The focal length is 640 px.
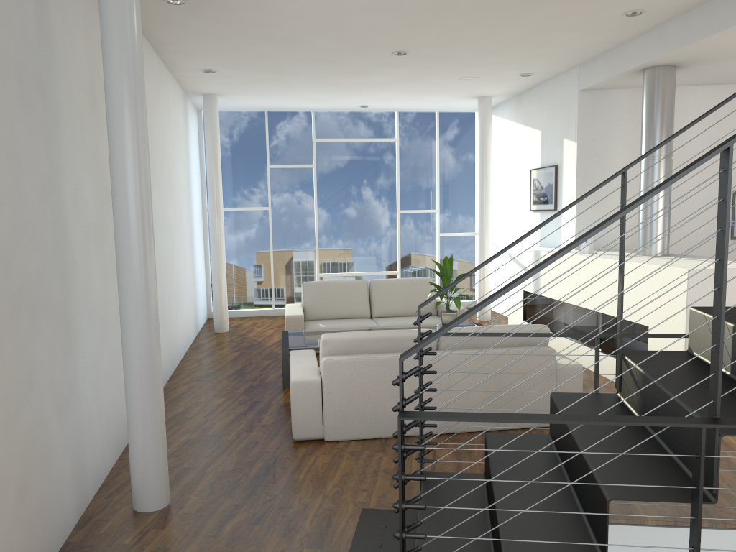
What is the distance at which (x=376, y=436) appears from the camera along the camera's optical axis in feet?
11.1

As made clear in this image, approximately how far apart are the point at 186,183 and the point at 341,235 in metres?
2.18

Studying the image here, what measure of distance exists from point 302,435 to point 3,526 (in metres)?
1.66

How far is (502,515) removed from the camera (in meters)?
1.81

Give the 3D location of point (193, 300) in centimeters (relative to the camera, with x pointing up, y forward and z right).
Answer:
(-8, 633, -173)

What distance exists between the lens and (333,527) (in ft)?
8.02

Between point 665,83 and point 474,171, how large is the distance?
136 inches

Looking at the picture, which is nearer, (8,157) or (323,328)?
(8,157)

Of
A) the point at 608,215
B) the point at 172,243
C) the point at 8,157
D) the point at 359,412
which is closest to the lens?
the point at 8,157

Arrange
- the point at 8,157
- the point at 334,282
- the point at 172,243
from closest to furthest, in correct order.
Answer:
the point at 8,157, the point at 172,243, the point at 334,282

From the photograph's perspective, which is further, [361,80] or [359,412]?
[361,80]

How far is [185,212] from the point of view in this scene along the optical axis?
6.00m

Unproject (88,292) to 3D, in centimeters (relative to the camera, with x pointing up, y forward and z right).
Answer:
(0, 279, -122)

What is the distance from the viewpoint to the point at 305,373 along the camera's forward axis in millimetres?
3422

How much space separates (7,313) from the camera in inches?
76.4

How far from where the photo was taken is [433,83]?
600 centimetres

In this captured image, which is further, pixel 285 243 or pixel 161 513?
pixel 285 243

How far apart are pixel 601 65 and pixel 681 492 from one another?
169 inches

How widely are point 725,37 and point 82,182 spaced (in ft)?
12.1

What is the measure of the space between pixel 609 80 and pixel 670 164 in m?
0.90

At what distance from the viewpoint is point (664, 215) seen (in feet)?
15.3

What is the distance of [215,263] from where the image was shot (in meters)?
6.52

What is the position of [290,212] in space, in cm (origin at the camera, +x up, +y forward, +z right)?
(96, 762, -92)
